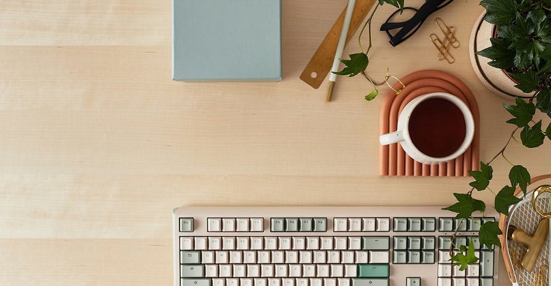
Can you measure the terracotta arch coaster at (390, 124) to the white ceramic mug at (406, 135)?
[A] 6.5 centimeters
[B] 3.7 centimeters
Answer: [A] 6.5 centimeters
What would the white ceramic mug at (406, 135) measure tip to tip?
[A] 5.5 centimeters
[B] 12.3 centimeters
[C] 3.6 centimeters
[D] 8.2 centimeters
Answer: [B] 12.3 centimeters
Can I get the width of the white ceramic mug at (406, 135)?
[A] 13.2 centimeters
[B] 20.5 centimeters
[C] 8.6 centimeters
[D] 5.6 centimeters
Answer: [C] 8.6 centimeters
Tell me if the terracotta arch coaster at (390, 124) would slide into a 6.5 centimeters opening without touching the sides.
[A] No
[B] Yes
Answer: [A] No
Does the black coffee in mug at (437, 127) have a width larger than 18 centimeters?
[A] Yes
[B] No
Answer: [B] No
Measure the width of the gold metal object at (530, 242) from the image.
[A] 2.6 centimeters
[B] 9.7 centimeters
[C] 5.0 centimeters
[D] 18.7 centimeters
Answer: [C] 5.0 centimeters
